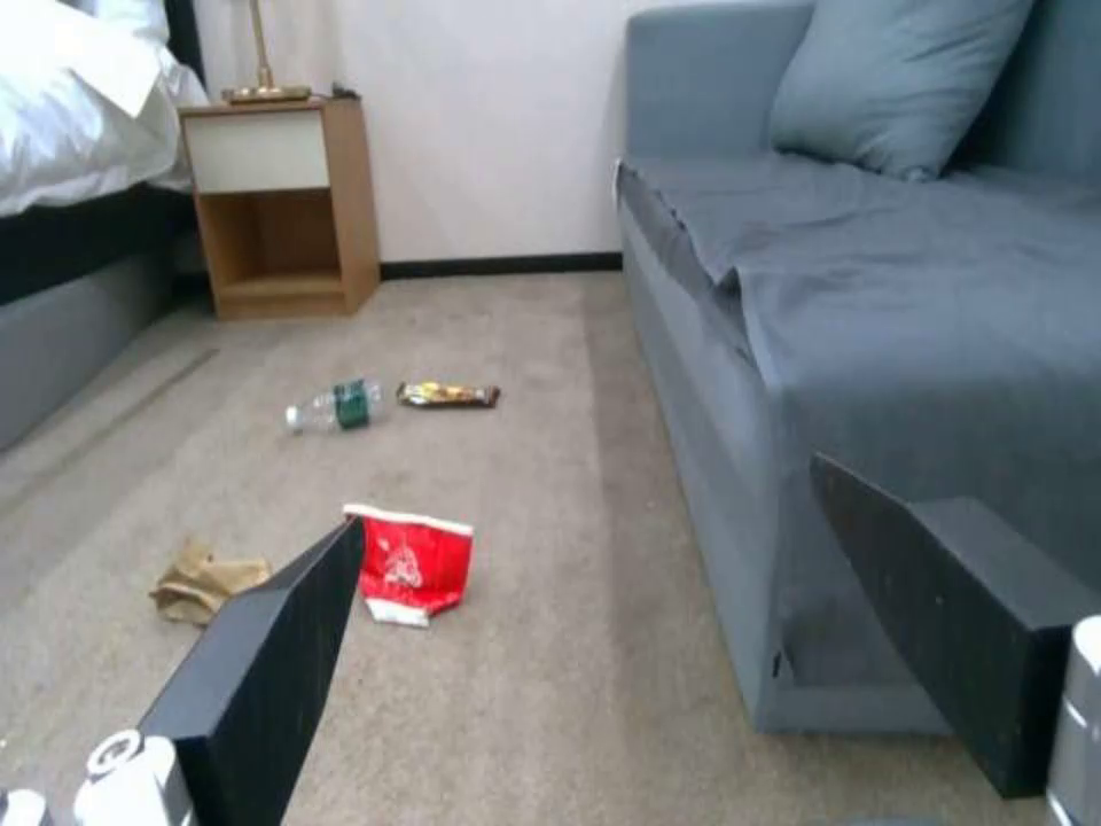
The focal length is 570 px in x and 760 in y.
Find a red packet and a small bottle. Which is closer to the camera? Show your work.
Red packet: at (414, 569), depth ≈ 66.6 cm
Small bottle: at (350, 405), depth ≈ 102.9 cm
Compare the depths: 66.6 < 102.9
Closer to the camera: red packet
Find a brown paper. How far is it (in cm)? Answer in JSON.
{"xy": [196, 583], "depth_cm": 65.5}
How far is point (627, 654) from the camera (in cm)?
61.6
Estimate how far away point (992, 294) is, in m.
0.443
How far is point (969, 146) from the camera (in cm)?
106.7
